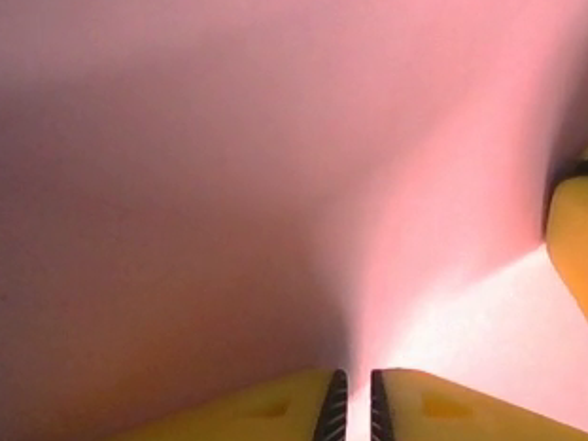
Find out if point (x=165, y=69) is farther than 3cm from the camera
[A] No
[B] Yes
B
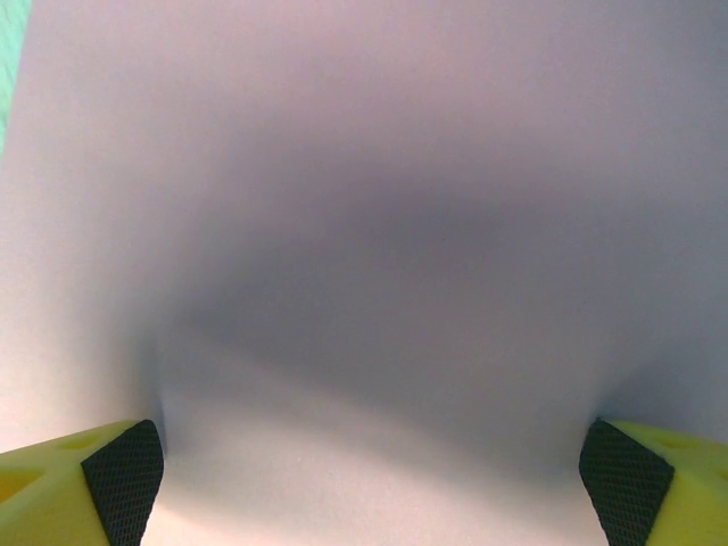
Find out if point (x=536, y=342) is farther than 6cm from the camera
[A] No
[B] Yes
B
